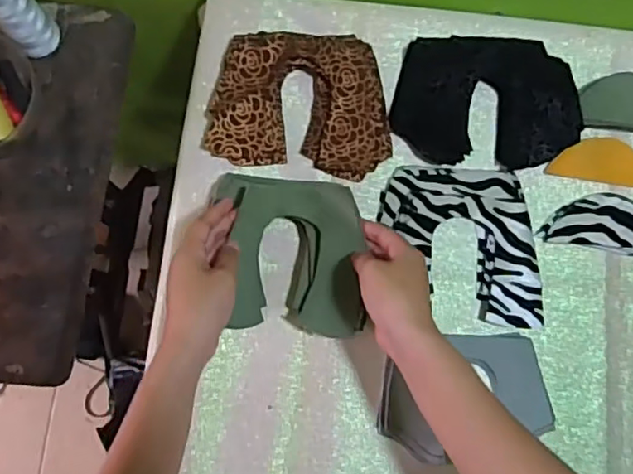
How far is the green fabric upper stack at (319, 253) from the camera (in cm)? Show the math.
Edge pixels: (307, 181), (307, 333)
Physical size ≈ 14.0 cm
Size in the image = 333 - 181 = 152 px
Focal length ≈ 600 px
Distance = focal length * physical size / size in the image = 600 * 14.0 / 152 = 55.3 cm
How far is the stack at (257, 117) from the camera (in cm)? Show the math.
Edge pixels: (206, 107), (385, 106)
Physical size ≈ 17.7 cm
Size in the image = sqrt((385 - 206)^2 + (107 - 106)^2) = 179 px
Distance = focal length * physical size / size in the image = 600 * 17.7 / 179 = 59.3 cm
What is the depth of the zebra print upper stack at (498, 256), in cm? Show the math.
Edge pixels: (377, 221), (531, 221)
Physical size ≈ 14.8 cm
Size in the image = 531 - 377 = 154 px
Distance = focal length * physical size / size in the image = 600 * 14.8 / 154 = 57.7 cm
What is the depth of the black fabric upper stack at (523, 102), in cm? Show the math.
Edge pixels: (389, 111), (581, 111)
Physical size ≈ 19.0 cm
Size in the image = 581 - 389 = 192 px
Distance = focal length * physical size / size in the image = 600 * 19.0 / 192 = 59.4 cm
